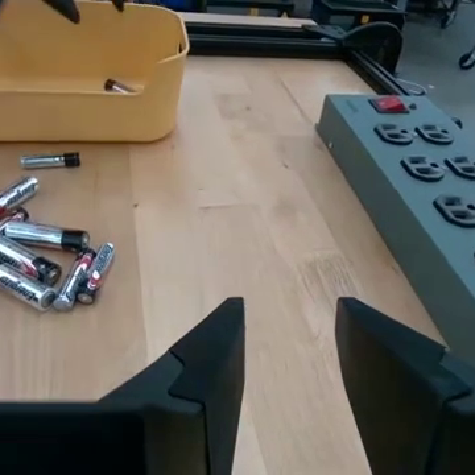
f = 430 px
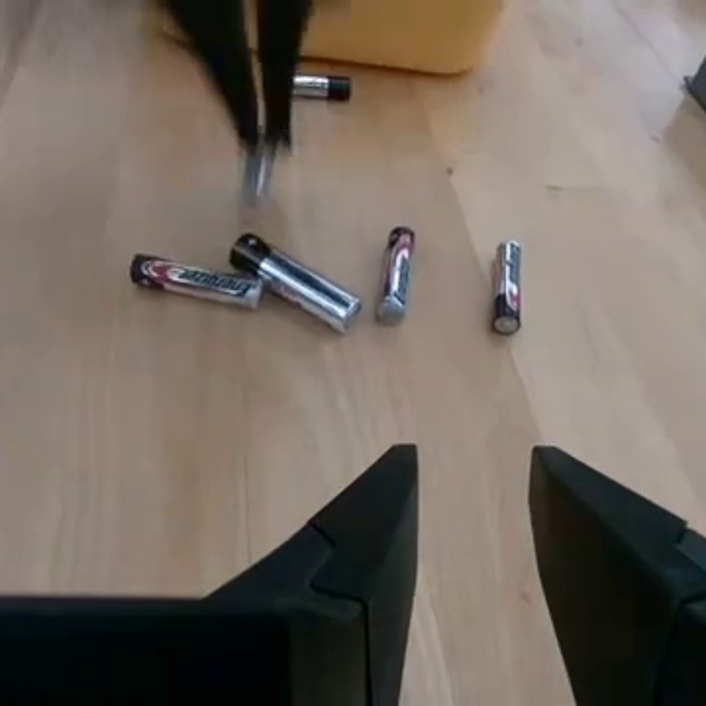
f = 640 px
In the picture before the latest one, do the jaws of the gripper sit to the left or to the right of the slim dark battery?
right
